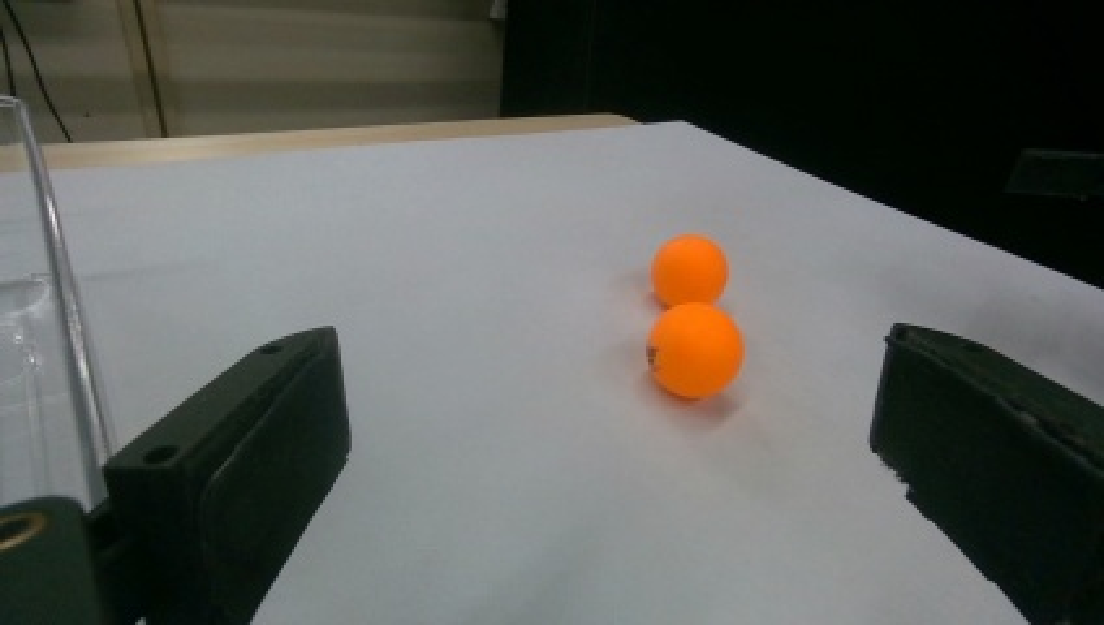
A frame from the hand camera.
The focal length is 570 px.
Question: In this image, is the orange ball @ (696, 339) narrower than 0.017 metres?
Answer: No.

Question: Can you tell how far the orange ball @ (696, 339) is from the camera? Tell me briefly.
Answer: Depth: 0.222 metres.

